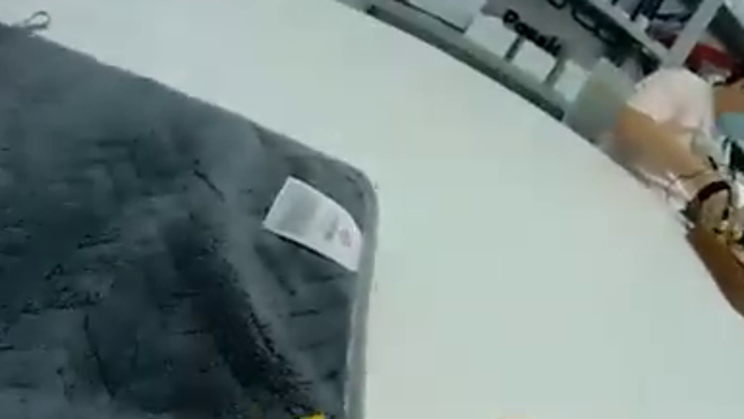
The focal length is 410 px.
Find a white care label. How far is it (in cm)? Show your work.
Location: (304, 215)
Edge pixels: (275, 201), (360, 243)
Size in the image = √((360 - 275)² + (243 - 201)²) = 95 px
Physical size ≈ 3.9 cm
Distance = focal length · physical size / size in the image = 410 · 3.9 / 95 = 16.8 cm
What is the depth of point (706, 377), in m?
0.28
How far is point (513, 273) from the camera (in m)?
0.22
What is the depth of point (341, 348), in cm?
13.1
